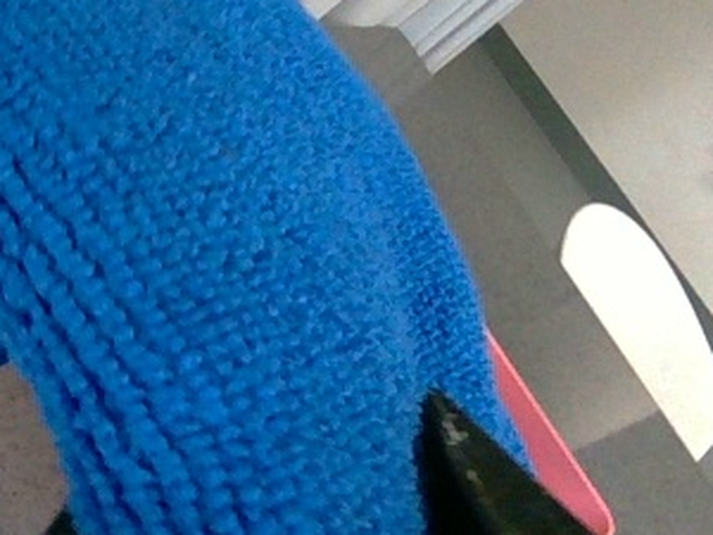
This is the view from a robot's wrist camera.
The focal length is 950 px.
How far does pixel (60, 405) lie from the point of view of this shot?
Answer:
Relative to the camera, pixel (60, 405) sits at a depth of 7.0 cm.
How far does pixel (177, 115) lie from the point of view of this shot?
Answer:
Relative to the camera, pixel (177, 115) sits at a depth of 8.6 cm.
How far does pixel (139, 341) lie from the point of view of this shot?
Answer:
Relative to the camera, pixel (139, 341) sits at a depth of 7.1 cm.
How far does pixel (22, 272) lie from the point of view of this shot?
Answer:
Relative to the camera, pixel (22, 272) sits at a depth of 7.2 cm.
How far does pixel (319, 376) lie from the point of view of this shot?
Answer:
Relative to the camera, pixel (319, 376) sits at a depth of 8.0 cm.
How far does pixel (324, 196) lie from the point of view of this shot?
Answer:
Relative to the camera, pixel (324, 196) sits at a depth of 9.5 cm.
